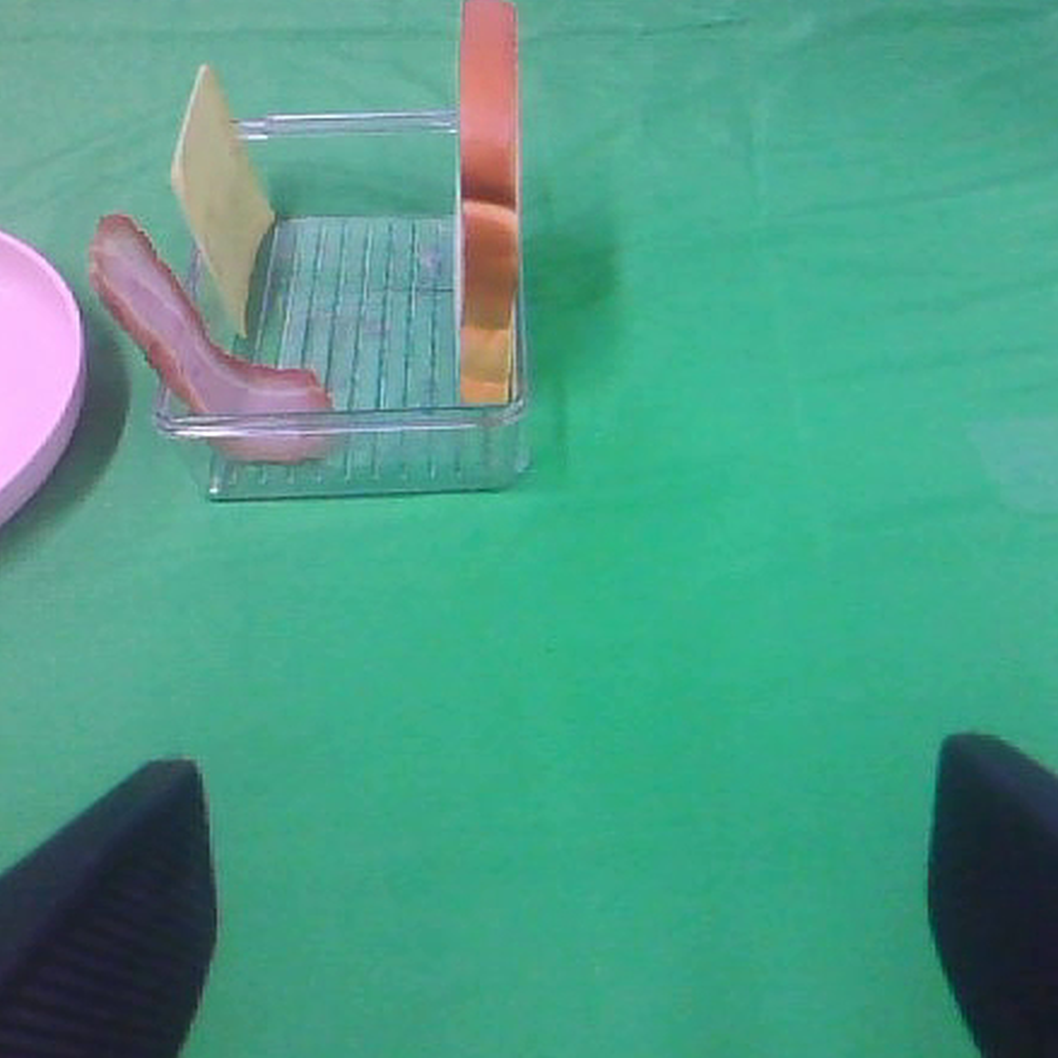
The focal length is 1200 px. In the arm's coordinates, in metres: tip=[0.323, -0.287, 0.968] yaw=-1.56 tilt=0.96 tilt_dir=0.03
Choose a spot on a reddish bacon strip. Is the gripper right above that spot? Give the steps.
Reddish bacon strip: at (136, 285)
Going straight down, the gripper lands: below the image
Gap right in the image ≈ -0.143 m
Gap up in the image ≈ 0.261 m
Image right, in the arm's axes = (cos(yaw), sin(yaw)) = (cos(-1.56), sin(-1.56)) = (0.011, -1.000)
Image up, in the arm's axes = (-sin(yaw), cos(yaw)) = (1.000, 0.011)
Move = gap right * image right + gap up * image up = -0.143 * (0.011, -1.000) + 0.261 * (1.000, 0.011) = (0.259, 0.146) m
Target = tip + move = (0.323, -0.287) + (0.259, 0.146) = (0.582, -0.141) m
Length of the move = sqrt(0.259^2 + 0.146^2) = 0.297 m
Lined up (within 0.02 m)? 0.297 >= 0.02, so no
